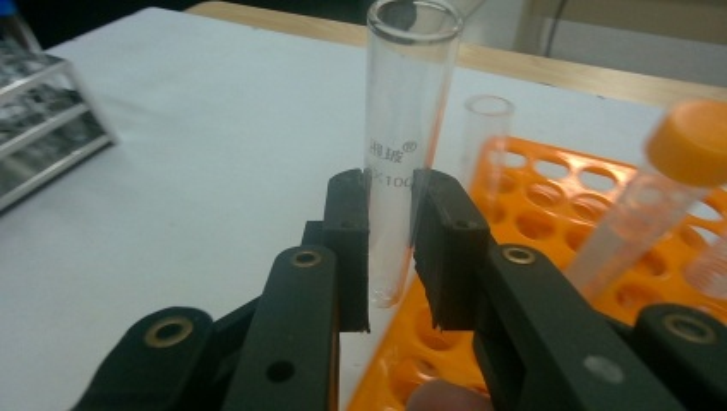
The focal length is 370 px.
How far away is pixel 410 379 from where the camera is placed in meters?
0.131

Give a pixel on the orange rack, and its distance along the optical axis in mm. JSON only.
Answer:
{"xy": [547, 197], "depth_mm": 187}

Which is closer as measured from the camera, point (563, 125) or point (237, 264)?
point (237, 264)

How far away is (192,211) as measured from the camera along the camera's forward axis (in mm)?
258

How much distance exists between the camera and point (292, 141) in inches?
12.12

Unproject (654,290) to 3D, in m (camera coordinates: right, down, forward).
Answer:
(0.117, 0.034, 0.148)

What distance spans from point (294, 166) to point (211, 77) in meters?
0.180

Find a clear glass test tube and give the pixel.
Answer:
(408,103)

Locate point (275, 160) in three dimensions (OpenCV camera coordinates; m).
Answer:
(-0.069, -0.035, 0.292)

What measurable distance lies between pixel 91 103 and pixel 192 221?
13.4cm

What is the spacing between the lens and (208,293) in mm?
213

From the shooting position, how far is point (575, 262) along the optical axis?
5.52 inches

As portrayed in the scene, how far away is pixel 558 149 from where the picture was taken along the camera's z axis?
20.8cm

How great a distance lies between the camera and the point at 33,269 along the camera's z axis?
229 mm

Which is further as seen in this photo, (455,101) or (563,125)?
(455,101)

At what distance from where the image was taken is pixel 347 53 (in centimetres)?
41.1

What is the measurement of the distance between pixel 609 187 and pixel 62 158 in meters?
0.370

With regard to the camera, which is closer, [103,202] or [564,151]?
[564,151]

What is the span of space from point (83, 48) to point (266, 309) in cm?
55.1
